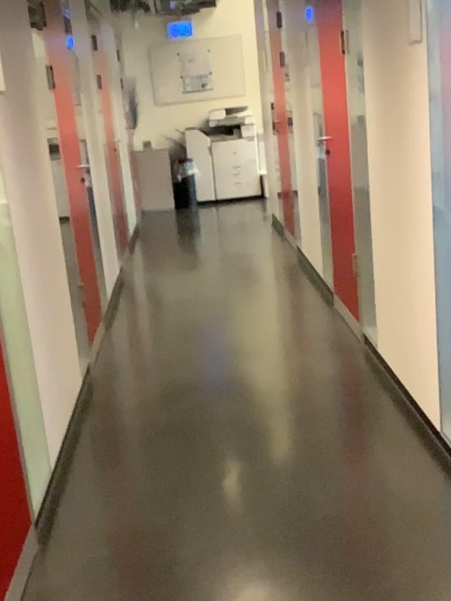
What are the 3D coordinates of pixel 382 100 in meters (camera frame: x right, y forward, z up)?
(0.63, 4.17, 0.79)

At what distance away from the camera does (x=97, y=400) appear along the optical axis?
16.2 feet

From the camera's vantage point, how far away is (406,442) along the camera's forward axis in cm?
401

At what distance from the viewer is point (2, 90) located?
394 centimetres

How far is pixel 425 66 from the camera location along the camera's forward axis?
12.1 ft

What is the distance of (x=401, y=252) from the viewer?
13.7ft

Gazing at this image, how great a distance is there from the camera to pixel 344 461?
3.89 meters

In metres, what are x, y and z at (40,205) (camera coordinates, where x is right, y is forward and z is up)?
(-0.81, 4.46, 0.42)

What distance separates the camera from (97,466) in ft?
13.4

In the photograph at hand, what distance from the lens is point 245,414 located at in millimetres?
4561

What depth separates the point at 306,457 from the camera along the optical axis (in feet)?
13.1

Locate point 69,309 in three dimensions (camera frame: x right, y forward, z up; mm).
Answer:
(-755, 4891, -45)
